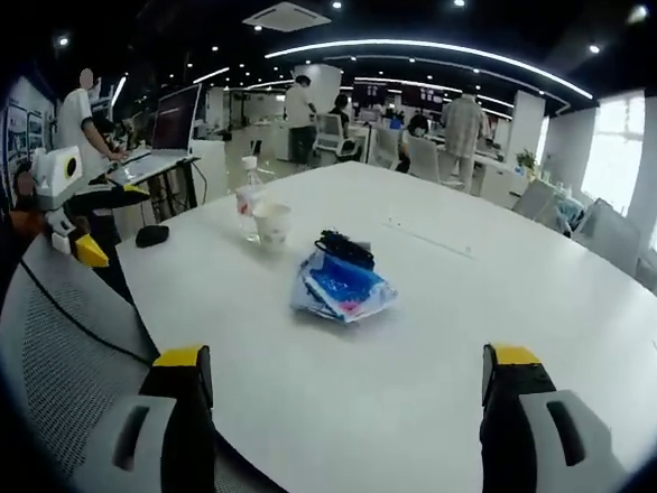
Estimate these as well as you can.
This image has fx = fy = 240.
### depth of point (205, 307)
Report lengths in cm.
32.9 centimetres

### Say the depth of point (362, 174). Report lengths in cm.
102.2 centimetres

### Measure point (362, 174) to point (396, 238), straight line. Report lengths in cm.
56.4 centimetres

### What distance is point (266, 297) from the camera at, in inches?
14.3 inches

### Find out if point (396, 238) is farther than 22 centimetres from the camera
yes

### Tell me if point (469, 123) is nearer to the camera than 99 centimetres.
no

